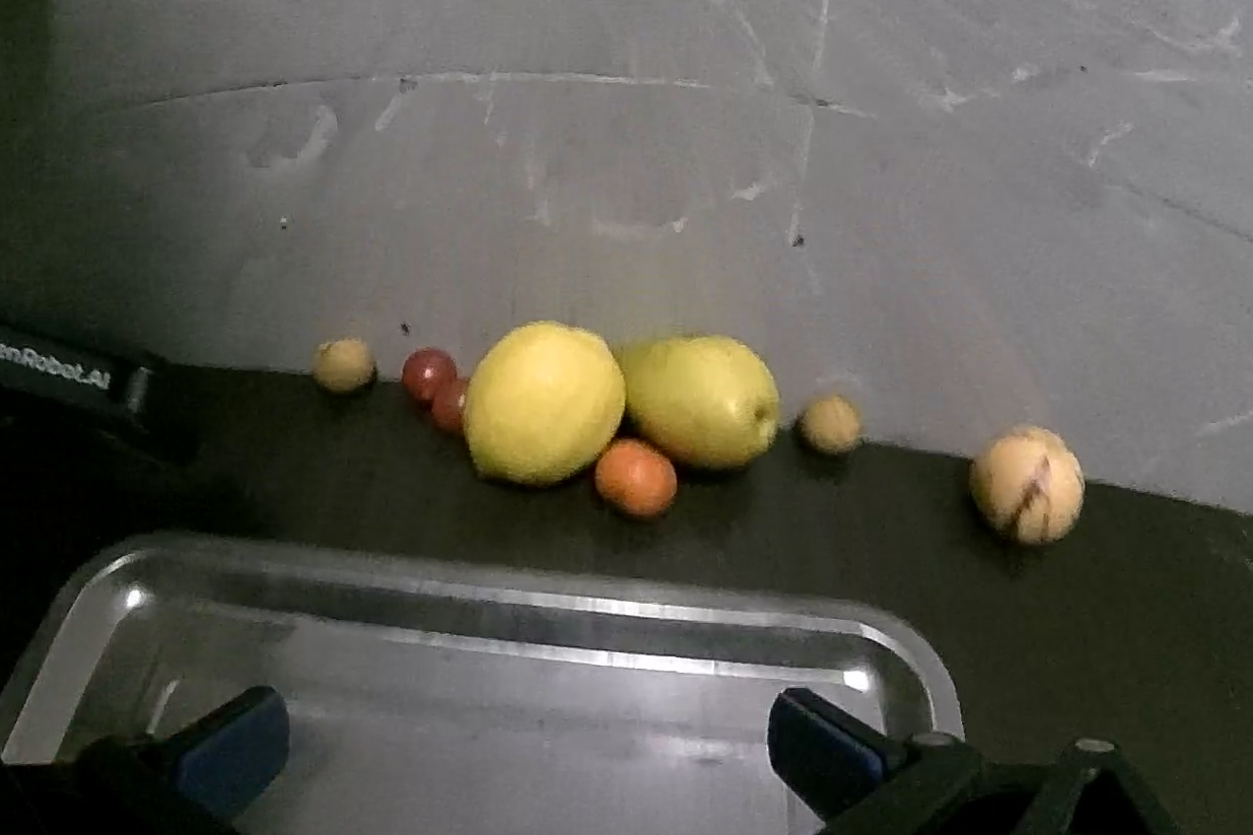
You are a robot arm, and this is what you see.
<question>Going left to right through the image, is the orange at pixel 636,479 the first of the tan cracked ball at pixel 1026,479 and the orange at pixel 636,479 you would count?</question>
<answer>Yes</answer>
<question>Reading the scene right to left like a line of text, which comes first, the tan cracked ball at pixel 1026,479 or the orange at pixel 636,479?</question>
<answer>The tan cracked ball</answer>
